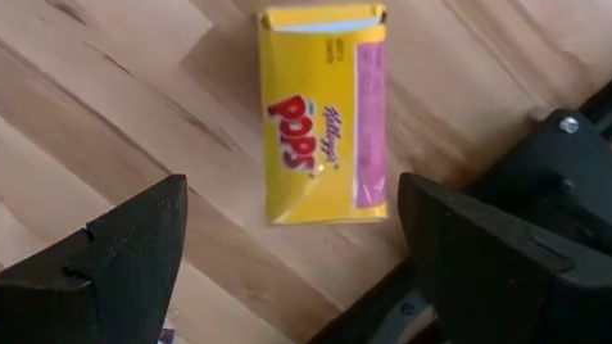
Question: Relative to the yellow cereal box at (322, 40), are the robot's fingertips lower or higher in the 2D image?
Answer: lower

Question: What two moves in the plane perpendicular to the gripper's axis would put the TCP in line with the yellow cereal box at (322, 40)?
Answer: right by 0.008 m, up by 0.034 m

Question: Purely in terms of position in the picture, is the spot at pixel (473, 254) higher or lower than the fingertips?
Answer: lower

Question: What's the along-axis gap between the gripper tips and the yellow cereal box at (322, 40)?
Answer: approximately 0.028 m

